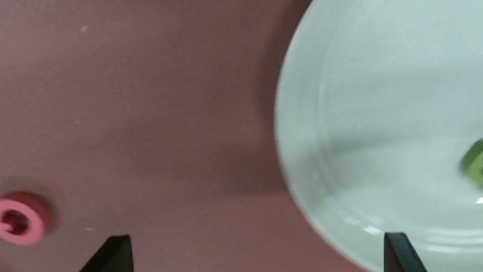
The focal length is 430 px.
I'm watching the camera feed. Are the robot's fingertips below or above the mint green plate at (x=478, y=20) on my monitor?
below
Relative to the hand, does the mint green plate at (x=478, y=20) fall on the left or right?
right
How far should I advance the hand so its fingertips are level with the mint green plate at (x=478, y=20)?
34 mm
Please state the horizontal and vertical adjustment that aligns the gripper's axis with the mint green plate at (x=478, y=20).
96 mm right and 85 mm up
